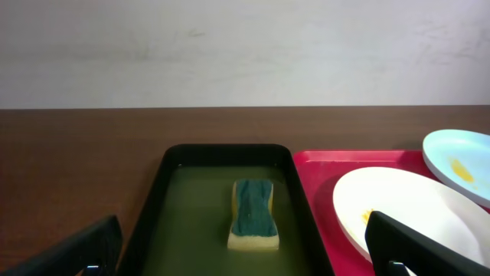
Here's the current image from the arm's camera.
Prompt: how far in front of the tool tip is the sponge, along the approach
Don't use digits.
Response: twelve centimetres

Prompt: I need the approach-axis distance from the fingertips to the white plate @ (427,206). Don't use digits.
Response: nineteen centimetres

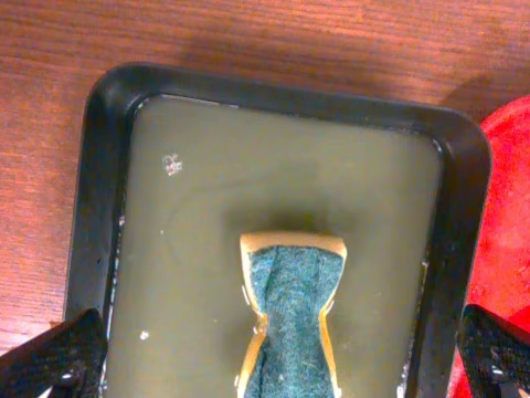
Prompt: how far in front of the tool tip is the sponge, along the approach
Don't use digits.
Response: seven centimetres

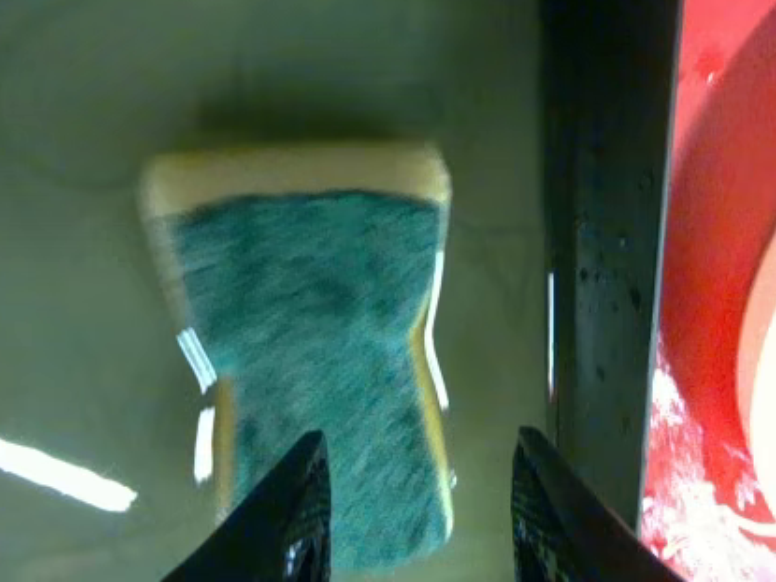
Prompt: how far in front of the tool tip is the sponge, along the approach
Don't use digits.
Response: three centimetres

